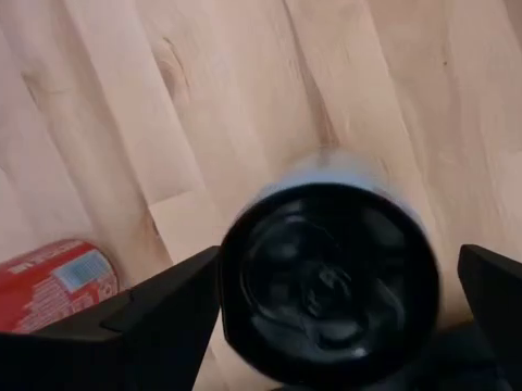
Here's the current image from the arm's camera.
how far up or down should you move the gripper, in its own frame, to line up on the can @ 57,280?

0.063 m down.

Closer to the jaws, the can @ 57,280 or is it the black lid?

The black lid.

